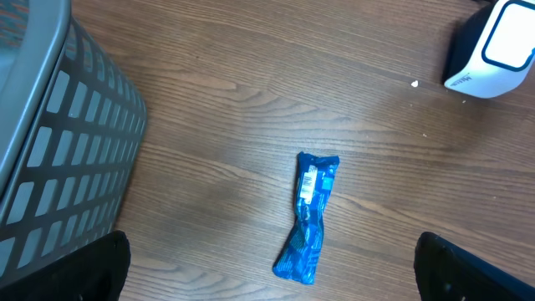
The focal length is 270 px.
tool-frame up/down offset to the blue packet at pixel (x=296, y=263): 23.8 centimetres down
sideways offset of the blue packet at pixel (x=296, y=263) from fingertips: 3.9 centimetres right
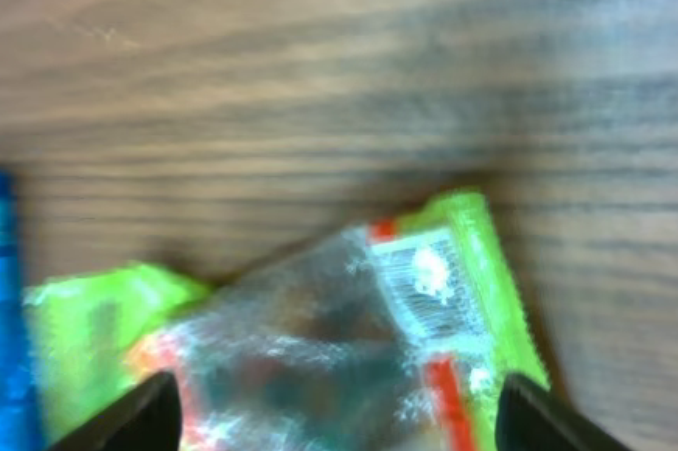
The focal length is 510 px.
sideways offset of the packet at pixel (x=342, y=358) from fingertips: 0.2 centimetres right
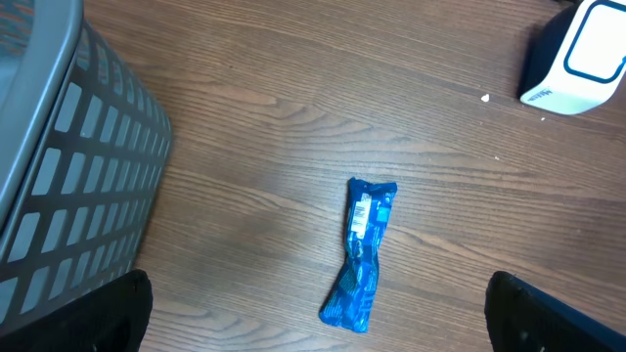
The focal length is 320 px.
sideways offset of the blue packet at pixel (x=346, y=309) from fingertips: 3.9 centimetres right
